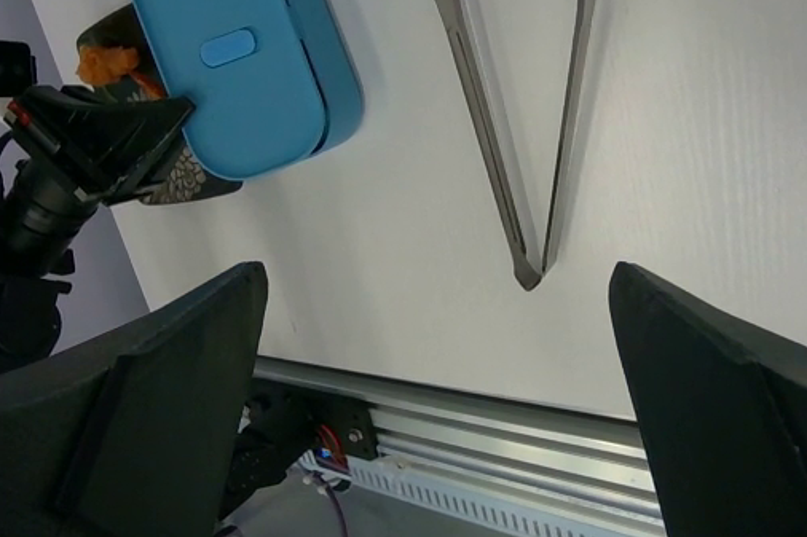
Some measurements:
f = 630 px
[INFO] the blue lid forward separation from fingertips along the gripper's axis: 31.7 cm
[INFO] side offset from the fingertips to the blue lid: 16.6 cm to the left
